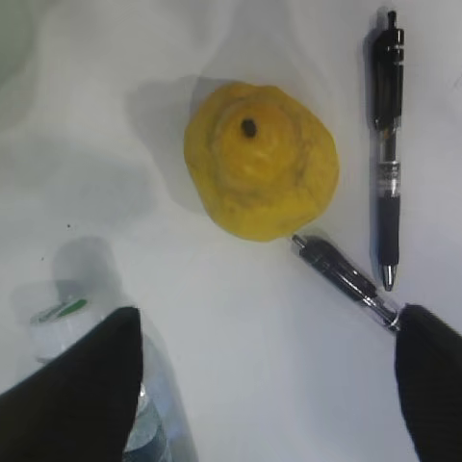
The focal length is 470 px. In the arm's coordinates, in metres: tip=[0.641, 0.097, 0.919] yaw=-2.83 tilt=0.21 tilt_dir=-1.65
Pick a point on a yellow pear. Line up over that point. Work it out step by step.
Yellow pear: pixel (262, 158)
Where the gripper would land: (249, 247)
Error right in the image ≈ 0.002 m
Error up in the image ≈ 0.043 m
Image right, in the arm's axes = (cos(yaw), sin(yaw)) = (cos(-2.83), sin(-2.83)) = (-0.952, -0.307)
Image up, in the arm's axes = (-sin(yaw), cos(yaw)) = (0.307, -0.952)
Move = error right × image right + error up × image up = 0.002 × (-0.952, -0.307) + 0.043 × (0.307, -0.952) = (0.011, -0.042) m
Target = tip + move = (0.641, 0.097) + (0.011, -0.042) = (0.652, 0.055) m
Distance to move = √(0.011² + (-0.042)²) = 0.043 m
Lined up before the move (within 0.02 m)? 0.043 ≥ 0.02, so no
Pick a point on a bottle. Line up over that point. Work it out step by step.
Bottle: pixel (56, 327)
Where the gripper would land: (249, 247)
Error right in the image ≈ -0.088 m
Error up in the image ≈ -0.035 m
Image right, in the arm's axes = (cos(yaw), sin(yaw)) = (cos(-2.83), sin(-2.83)) = (-0.952, -0.307)
Image up, in the arm's axes = (-sin(yaw), cos(yaw)) = (0.307, -0.952)
Move = error right × image right + error up × image up = -0.088 × (-0.952, -0.307) + (-0.035) × (0.307, -0.952) = (0.073, 0.060) m
Target = tip + move = (0.641, 0.097) + (0.073, 0.060) = (0.714, 0.157) m
Distance to move = √(0.073² + 0.060²) = 0.094 m
Lined up before the move (within 0.02 m)? 0.094 ≥ 0.02, so no
